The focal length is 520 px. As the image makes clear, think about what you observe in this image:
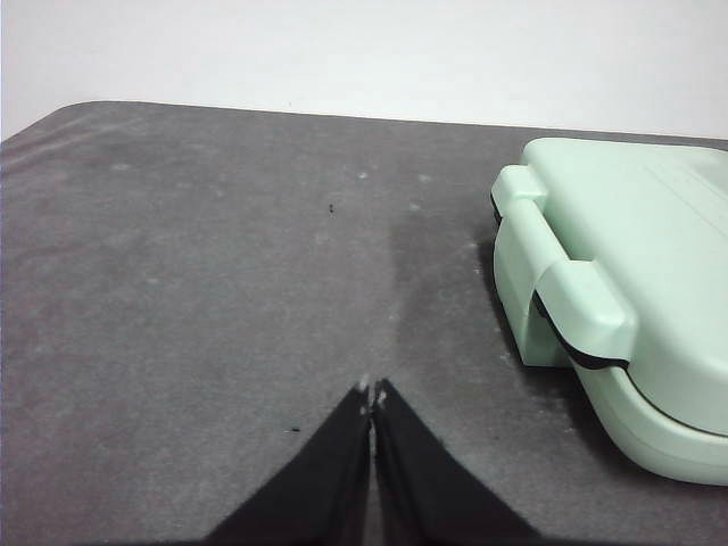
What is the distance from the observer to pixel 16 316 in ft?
1.014

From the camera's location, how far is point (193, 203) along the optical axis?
447 mm

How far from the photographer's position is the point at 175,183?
0.476 meters

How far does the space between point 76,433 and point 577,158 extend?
33.5cm

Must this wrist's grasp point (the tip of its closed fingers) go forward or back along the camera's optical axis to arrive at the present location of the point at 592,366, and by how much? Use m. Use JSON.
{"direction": "forward", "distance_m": 0.105}

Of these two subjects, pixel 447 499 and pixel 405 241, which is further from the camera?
pixel 405 241

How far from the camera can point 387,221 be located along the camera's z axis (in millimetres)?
443

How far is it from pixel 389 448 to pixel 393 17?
2.073 ft

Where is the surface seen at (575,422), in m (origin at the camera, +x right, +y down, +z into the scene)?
(0.105, 0.078, 0.270)

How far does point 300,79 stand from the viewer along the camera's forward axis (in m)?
0.657

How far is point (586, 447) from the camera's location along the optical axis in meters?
0.258

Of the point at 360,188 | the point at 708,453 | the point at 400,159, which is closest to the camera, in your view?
the point at 708,453

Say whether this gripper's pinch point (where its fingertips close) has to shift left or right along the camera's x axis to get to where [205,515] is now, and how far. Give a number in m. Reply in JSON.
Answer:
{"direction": "left", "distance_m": 0.070}

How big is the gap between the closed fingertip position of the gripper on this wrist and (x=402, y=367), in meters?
0.175

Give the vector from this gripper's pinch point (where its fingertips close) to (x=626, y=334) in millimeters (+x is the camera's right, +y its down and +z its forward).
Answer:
(105, -4, 94)

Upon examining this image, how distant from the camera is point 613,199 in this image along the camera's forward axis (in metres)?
0.298

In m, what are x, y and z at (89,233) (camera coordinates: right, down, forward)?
(-0.214, -0.030, 0.392)

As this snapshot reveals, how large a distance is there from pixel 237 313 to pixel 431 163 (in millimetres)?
317

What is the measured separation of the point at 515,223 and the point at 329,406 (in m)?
0.153

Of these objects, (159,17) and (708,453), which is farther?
(159,17)

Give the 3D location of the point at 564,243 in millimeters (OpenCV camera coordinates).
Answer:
(106, -16, 287)

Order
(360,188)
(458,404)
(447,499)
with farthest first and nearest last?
1. (360,188)
2. (458,404)
3. (447,499)

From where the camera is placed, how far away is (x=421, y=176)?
0.531 meters

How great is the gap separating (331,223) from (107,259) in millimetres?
169

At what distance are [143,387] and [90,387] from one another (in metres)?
0.026

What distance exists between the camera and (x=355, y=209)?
0.458 metres
